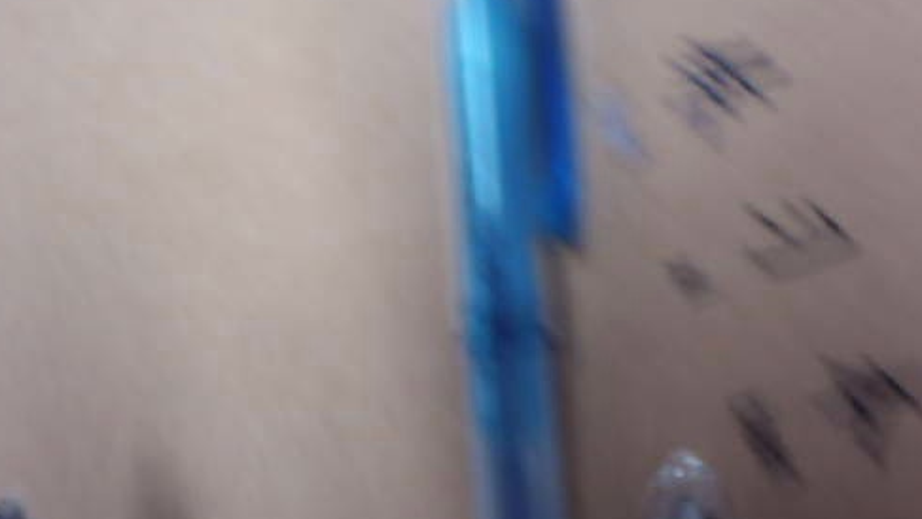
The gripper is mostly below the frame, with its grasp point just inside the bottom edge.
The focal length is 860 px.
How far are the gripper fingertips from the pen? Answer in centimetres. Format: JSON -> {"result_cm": 4.5}
